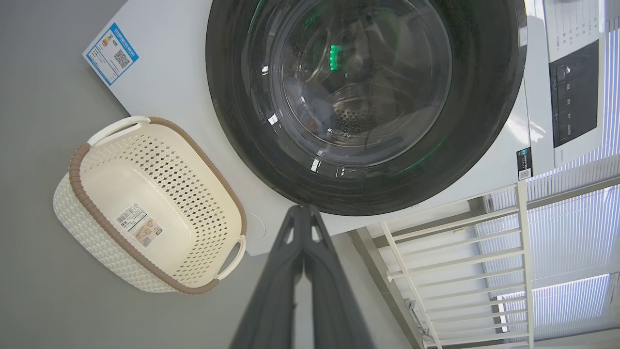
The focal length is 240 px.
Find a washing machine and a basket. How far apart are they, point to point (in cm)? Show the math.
Washing machine: at (373, 108), depth ~ 41.8 cm
Basket: at (149, 210), depth ~ 46.0 cm
Offset in the image plane ~ 46.9 cm
Depth offset = 46.0 - 41.8 = 4.2 cm
Total distance = sqrt(offset in the image plane**2 + depth offset**2) = sqrt(46.9**2 + 4.2**2) = 47.1 cm
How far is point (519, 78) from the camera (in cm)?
30.2
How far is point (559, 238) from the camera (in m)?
1.38
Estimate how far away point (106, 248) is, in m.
0.30
